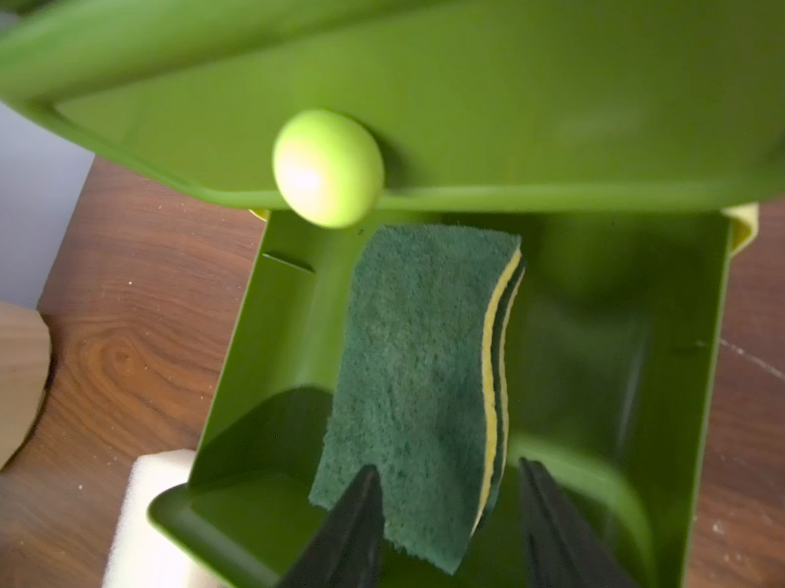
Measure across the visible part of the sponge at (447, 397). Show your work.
Actual span: about 7.2 cm
Opposite edges: (337, 376), (507, 409)
Span in the image = sqrt((507 - 337)^2 + (409 - 376)^2) = 173 px
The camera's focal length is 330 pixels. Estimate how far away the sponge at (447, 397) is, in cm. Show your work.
Distance = focal length * actual span / span in the image = 330 * 7.2 / 173 = 13.7 cm
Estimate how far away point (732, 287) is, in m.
0.142
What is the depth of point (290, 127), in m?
0.069
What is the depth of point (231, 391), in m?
0.169
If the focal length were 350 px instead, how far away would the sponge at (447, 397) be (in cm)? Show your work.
Distance = focal length * actual span / span in the image = 350 * 7.2 / 173 = 14.6 cm
